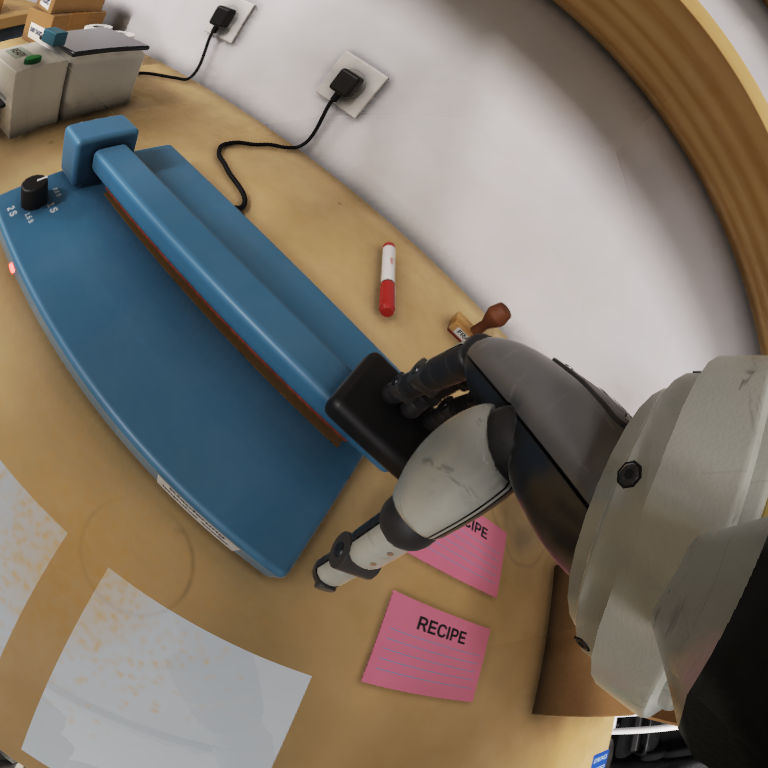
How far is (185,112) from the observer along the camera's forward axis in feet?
1.084

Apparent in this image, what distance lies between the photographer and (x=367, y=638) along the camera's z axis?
19.6cm

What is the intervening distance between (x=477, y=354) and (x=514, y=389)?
1.03 inches

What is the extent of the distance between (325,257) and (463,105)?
0.989ft

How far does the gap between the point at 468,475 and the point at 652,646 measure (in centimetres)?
5.4

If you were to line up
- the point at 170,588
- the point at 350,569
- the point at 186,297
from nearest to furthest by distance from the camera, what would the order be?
the point at 350,569, the point at 170,588, the point at 186,297

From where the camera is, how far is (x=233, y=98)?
412mm

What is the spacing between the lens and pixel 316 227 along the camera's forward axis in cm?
38.0

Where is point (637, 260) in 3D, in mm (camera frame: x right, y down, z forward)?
(397, -194, 410)

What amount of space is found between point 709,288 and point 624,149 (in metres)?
0.277

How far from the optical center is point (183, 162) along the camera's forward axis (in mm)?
249

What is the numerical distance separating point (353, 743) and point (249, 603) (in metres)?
0.133

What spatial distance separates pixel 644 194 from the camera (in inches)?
13.50

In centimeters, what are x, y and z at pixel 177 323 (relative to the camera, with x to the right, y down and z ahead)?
(-13.1, -3.9, 18.9)

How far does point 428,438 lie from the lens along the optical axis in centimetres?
8.6

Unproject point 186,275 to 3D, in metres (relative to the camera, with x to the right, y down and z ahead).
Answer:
(-0.121, -0.066, 0.179)

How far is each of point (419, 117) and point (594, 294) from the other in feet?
1.270

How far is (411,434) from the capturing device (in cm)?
19.0

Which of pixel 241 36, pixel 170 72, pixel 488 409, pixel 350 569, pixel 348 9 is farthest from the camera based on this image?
pixel 170 72

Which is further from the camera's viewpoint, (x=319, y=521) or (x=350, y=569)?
(x=319, y=521)

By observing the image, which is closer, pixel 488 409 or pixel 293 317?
pixel 488 409

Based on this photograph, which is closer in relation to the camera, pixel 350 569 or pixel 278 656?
pixel 350 569

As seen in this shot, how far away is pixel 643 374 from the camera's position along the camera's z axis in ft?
1.732
